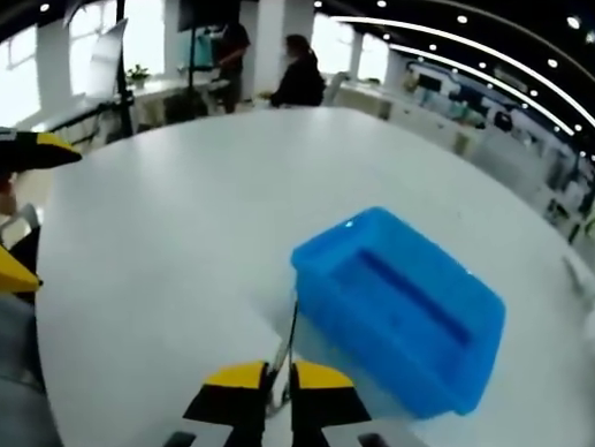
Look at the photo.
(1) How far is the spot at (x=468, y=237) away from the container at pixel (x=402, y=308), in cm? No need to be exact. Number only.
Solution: 23
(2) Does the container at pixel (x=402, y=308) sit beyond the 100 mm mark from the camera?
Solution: Yes
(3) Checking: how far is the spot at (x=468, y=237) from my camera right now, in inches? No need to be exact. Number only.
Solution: 13
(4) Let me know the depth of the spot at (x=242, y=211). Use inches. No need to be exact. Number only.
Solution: 12
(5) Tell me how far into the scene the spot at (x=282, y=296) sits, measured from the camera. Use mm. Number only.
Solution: 204
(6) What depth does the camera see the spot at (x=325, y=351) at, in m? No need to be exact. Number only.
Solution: 0.17
